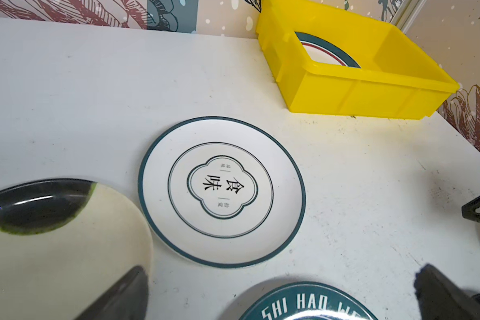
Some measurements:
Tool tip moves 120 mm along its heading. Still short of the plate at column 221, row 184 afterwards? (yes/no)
Yes
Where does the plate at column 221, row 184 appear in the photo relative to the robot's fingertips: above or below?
Above
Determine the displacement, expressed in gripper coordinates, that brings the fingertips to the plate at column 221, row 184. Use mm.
Left: 64 mm / down: 110 mm / forward: 186 mm
